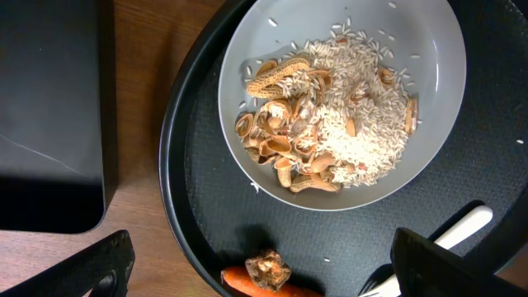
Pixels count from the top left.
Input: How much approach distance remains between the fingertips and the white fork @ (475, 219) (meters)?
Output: The white fork @ (475, 219): 0.139 m.
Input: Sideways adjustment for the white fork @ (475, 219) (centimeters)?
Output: It's 21.4 cm right.
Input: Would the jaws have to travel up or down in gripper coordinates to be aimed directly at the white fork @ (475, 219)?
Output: Move the gripper down.
